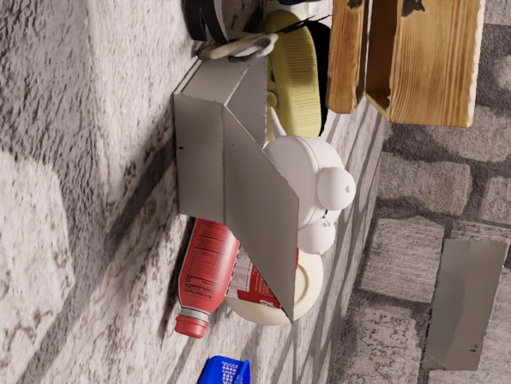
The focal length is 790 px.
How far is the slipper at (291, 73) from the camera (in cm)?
108.5
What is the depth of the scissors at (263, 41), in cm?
86.3
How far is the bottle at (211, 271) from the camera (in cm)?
92.9
